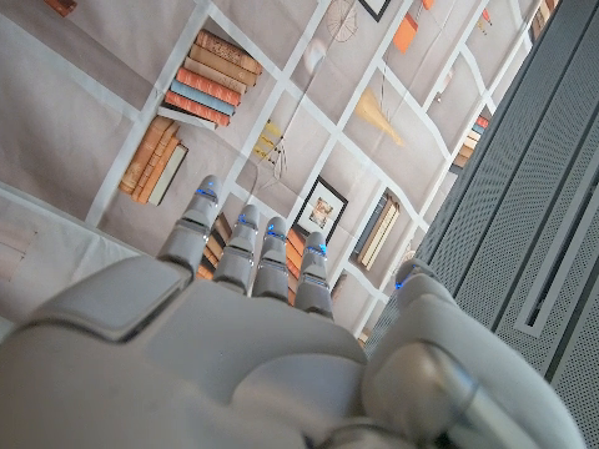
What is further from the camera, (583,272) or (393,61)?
(583,272)

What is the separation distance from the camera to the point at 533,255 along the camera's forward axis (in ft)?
3.856

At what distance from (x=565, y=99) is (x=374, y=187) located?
143.9 centimetres

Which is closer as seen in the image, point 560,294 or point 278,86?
point 278,86

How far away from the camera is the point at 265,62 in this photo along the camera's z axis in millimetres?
492

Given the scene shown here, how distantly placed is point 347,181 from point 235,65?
0.299 meters

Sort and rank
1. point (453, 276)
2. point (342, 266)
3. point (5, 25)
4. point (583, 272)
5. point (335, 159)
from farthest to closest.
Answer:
point (453, 276) > point (583, 272) > point (342, 266) > point (335, 159) > point (5, 25)

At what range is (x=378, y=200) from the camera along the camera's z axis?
65.2 cm

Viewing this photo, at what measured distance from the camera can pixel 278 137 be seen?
52.6 cm

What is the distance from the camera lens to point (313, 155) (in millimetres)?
562

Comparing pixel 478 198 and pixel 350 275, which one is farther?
pixel 478 198

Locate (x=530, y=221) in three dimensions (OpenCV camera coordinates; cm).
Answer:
(100.4, -1.0, 125.1)

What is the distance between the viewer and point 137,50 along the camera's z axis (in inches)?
16.20

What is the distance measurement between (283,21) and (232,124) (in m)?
0.187

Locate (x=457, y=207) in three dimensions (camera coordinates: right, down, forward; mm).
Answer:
(858, -82, 1555)

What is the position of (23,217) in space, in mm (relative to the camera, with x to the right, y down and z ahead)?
(-398, -9, 383)

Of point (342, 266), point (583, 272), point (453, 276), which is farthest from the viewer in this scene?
point (453, 276)

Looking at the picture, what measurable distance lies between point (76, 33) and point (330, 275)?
575 mm

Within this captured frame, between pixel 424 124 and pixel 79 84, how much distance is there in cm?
66.6

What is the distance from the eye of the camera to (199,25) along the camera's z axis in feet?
1.446

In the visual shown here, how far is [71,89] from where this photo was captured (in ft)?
1.263

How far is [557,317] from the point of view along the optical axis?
102.0cm

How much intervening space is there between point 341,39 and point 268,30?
145 mm
